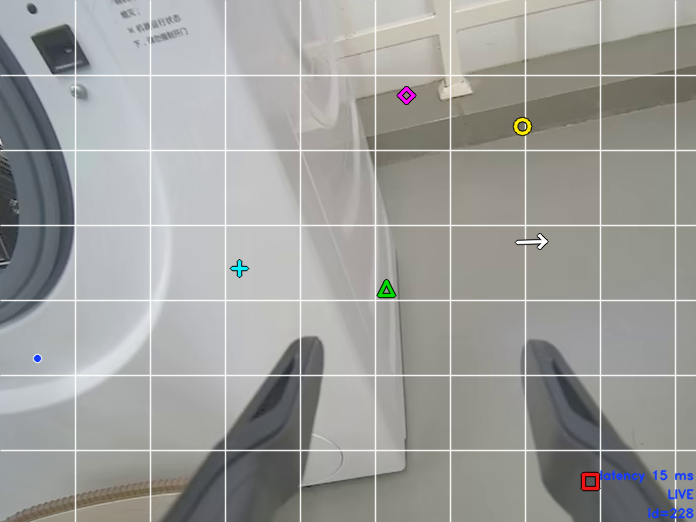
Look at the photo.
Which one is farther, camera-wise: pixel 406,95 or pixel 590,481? Pixel 406,95
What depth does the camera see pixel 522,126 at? 38.4 inches
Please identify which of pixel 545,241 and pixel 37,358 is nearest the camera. Pixel 37,358
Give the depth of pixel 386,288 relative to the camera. 23.4 inches
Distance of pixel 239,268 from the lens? 13.4 inches
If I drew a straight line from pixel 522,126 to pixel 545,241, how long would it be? 14.1 inches
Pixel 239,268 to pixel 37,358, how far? 8.3 inches
